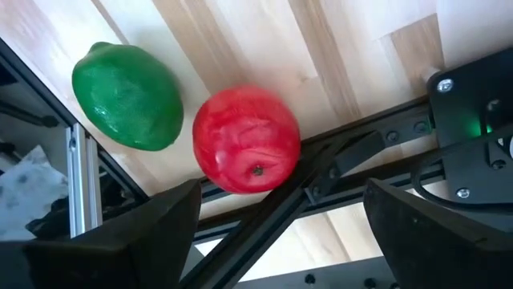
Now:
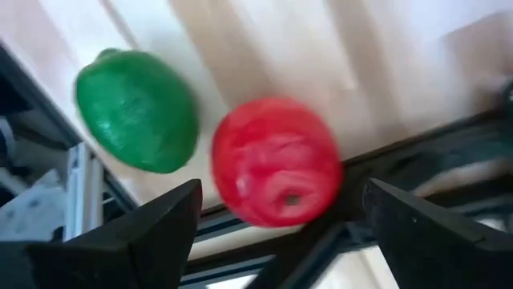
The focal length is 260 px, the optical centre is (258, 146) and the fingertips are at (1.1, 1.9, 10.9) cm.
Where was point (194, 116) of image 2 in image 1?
[179, 101]
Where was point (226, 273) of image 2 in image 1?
[208, 235]
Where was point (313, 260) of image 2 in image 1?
[270, 225]
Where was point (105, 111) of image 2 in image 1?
[101, 100]
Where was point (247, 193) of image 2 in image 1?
[223, 167]
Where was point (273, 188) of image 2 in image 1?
[244, 163]
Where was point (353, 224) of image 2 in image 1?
[308, 190]
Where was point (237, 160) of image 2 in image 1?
[214, 140]
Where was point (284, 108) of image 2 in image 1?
[253, 97]
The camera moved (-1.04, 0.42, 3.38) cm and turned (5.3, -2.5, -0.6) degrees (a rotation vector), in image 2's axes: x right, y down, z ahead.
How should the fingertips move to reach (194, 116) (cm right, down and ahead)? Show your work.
In image 1: (179, 101)
Lens distortion: small
Corrected for the turn = (179, 101) rotated by (-5.3, 2.5, 0.6) degrees = (192, 125)
Parallax in y = 125 - 116 = 9 px, too small to triangulate
Depth ~ 17.5 cm
Right of the camera = (x - centre x) * depth / focal length = (194 - 258) * 17.5 / 260 = -4.3 cm
Down from the camera = (y - centre y) * depth / focal length = (116 - 146) * 17.5 / 260 = -2.0 cm
Offset = (right, down, depth) - fingertips = (-4.3, -2.0, 17.5) - (1.1, 1.9, 10.9) = (-5.4, -3.9, 6.6) cm
Would closing now pinch that exact spot? no
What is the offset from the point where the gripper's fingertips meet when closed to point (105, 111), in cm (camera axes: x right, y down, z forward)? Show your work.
In image 1: (101, 100)
Lens distortion: small
Corrected for the turn = (101, 100) rotated by (-5.3, 2.5, 0.6) degrees = (118, 124)
Parallax in x = 118 - 105 = 13 px
Pixels from centre = 118 - 258 = -140 px
Depth = (focal length * move right - pixels from centre * move ahead) / parallax = (260 * (-1.04) - (-140) * 3.38) / 13 = (-270.4 - (-473.2)) / 13 = 202.8 / 13 = 15.6 cm
Right of the camera = (x - centre x) * depth / focal length = (105 - 258) * 15.6 / 260 = -9.2 cm
Down from the camera = (y - centre y) * depth / focal length = (111 - 146) * 15.6 / 260 = -2.1 cm
Offset = (right, down, depth) - fingertips = (-9.2, -2.1, 15.6) - (1.1, 1.9, 10.9) = (-10.3, -4.0, 4.7) cm
Would closing now pinch that exact spot? no
